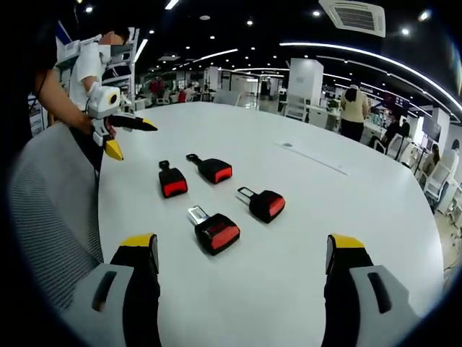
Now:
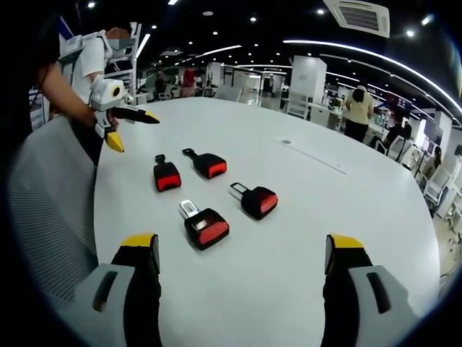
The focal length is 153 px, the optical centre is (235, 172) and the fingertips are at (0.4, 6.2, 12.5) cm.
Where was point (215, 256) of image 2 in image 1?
[225, 260]
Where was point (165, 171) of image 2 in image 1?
[171, 177]
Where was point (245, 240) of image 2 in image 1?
[255, 244]
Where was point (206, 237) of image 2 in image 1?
[218, 242]
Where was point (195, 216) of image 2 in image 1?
[205, 222]
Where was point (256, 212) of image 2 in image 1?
[265, 215]
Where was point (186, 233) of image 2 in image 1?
[197, 239]
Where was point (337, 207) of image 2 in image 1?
[340, 208]
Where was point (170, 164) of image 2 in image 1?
[174, 170]
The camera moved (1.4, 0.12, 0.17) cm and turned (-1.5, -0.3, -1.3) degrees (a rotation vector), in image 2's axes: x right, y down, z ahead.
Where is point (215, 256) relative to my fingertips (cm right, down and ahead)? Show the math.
In image 1: (225, 260)
Lens distortion: too large to triangulate
Estimated depth: about 17.8 cm
Right of the camera: about -2.6 cm
Down from the camera: about 11.0 cm
From the fingertips = (right, down, depth) - fingertips = (-2.6, 11.0, 17.8) - (0.4, 6.2, 12.5) = (-3.0, 4.8, 5.3) cm
Between the fingers? no
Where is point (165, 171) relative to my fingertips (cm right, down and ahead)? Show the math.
In image 1: (171, 177)
Lens distortion: small
Corrected for the turn = (171, 177) rotated by (1.5, 0.3, 1.3) degrees = (172, 172)
Shift in x = 172 - 165 = 7 px, too small to triangulate
Estimated depth: about 28.2 cm
Right of the camera: about -13.9 cm
Down from the camera: about -0.1 cm
From the fingertips = (right, down, depth) - fingertips = (-13.9, -0.1, 28.2) - (0.4, 6.2, 12.5) = (-14.3, -6.3, 15.7) cm
Between the fingers? no
